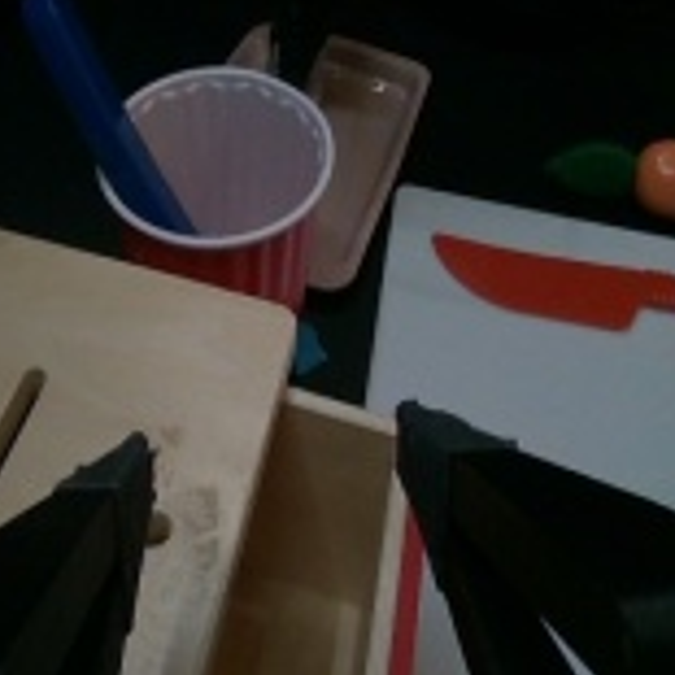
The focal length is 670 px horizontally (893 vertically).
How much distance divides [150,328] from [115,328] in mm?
11

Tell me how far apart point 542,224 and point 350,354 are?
0.466 feet

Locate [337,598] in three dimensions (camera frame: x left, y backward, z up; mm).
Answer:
(0, -252, -73)

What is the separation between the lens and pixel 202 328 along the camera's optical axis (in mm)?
200

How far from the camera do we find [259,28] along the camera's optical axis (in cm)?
50.9

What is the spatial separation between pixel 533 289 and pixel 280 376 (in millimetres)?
216

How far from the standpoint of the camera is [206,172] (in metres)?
0.30

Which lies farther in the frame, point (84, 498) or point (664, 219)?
point (664, 219)

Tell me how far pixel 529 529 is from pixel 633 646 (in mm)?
21

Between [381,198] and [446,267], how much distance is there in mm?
52

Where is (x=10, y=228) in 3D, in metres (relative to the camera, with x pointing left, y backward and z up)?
(0.191, -0.374, 0.048)

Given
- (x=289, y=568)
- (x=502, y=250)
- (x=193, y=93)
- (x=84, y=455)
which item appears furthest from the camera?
(x=502, y=250)

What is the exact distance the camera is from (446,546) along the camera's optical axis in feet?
0.42

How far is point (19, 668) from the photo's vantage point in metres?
0.07

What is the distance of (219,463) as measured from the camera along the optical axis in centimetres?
17.4

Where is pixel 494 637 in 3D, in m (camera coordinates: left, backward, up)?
(-0.026, -0.117, -0.038)

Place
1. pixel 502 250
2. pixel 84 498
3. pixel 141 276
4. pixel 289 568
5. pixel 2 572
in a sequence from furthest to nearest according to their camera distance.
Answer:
pixel 502 250 → pixel 289 568 → pixel 141 276 → pixel 84 498 → pixel 2 572

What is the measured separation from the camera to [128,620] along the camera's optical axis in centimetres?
11.9

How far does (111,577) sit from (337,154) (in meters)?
0.34

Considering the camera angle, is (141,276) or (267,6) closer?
(141,276)

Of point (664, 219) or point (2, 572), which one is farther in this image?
point (664, 219)

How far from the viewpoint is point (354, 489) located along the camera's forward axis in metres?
0.22

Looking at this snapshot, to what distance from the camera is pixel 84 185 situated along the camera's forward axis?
15.87 inches
